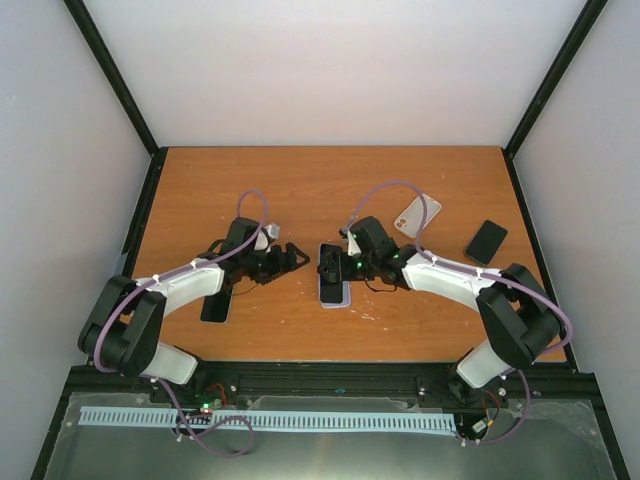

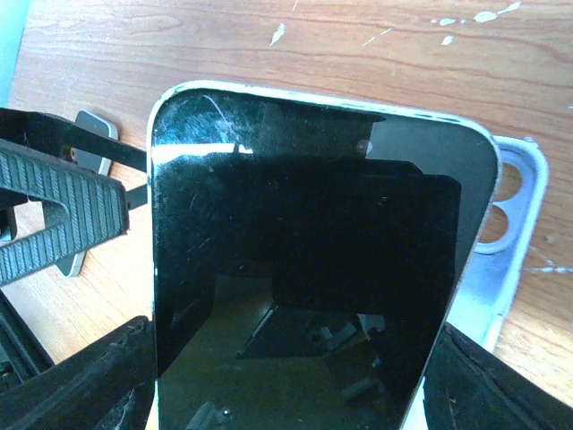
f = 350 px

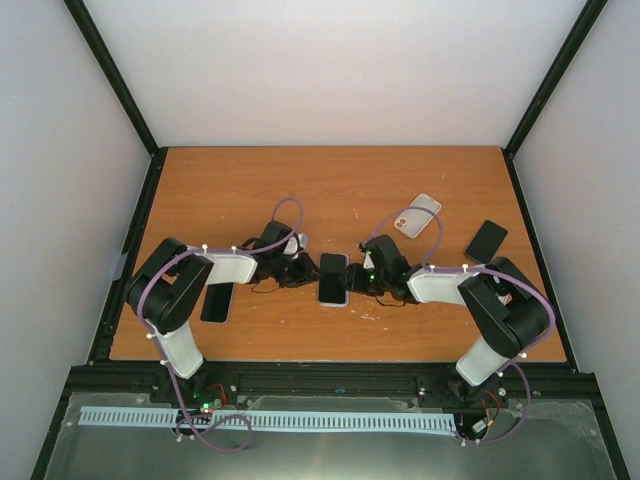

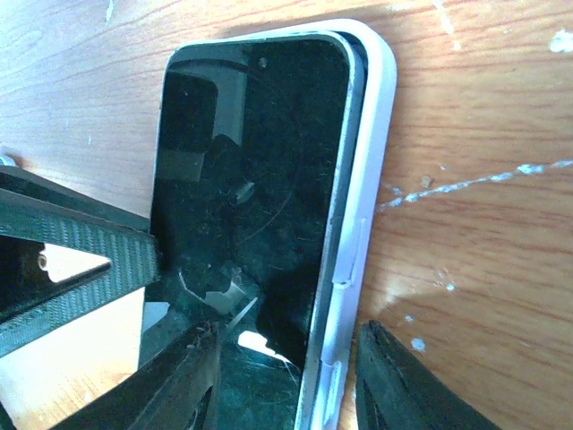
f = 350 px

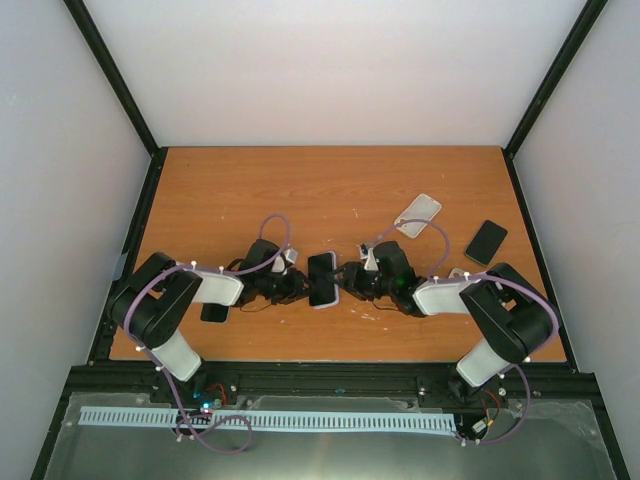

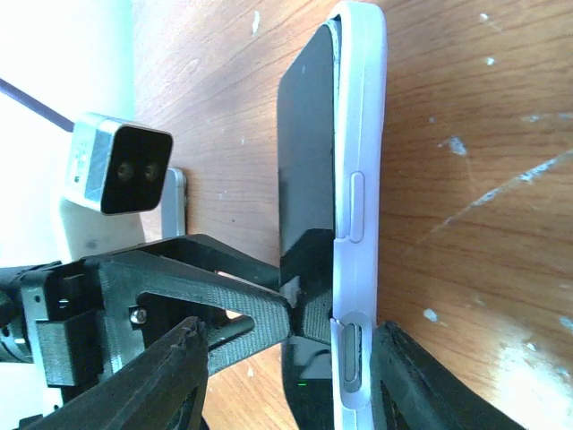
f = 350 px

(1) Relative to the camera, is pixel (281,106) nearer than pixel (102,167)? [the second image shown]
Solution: Yes
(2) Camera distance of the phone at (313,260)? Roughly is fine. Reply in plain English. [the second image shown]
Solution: Around 8 centimeters.
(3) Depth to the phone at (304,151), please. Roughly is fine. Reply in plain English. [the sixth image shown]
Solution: The camera is 11 centimeters from the phone at (304,151).
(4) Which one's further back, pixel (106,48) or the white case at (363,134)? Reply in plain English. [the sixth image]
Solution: Pixel (106,48) is farther.
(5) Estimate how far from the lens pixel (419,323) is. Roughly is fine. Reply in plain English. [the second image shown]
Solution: It's roughly 8 centimeters from the lens.
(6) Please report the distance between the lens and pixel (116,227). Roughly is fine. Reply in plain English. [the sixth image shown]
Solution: Somewhere near 18 centimeters.
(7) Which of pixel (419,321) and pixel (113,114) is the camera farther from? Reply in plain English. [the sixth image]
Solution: I think pixel (113,114).
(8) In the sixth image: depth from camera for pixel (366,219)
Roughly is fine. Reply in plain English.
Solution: Roughly 9 centimeters.
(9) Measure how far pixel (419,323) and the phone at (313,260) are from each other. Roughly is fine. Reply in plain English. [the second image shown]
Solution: ~3 centimeters
